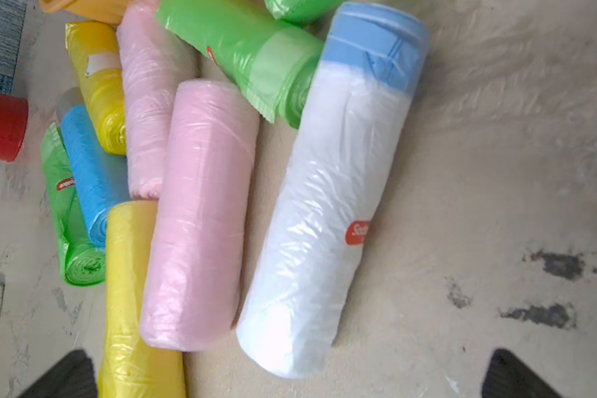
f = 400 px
Which side of the image would the light green roll near (x=81, y=259) move toward on its way to the pale pink roll near (x=196, y=242), the left or the right?
Answer: right
Does the pale pink roll near (x=196, y=242) span less than 0.02 m in width?
Answer: No.
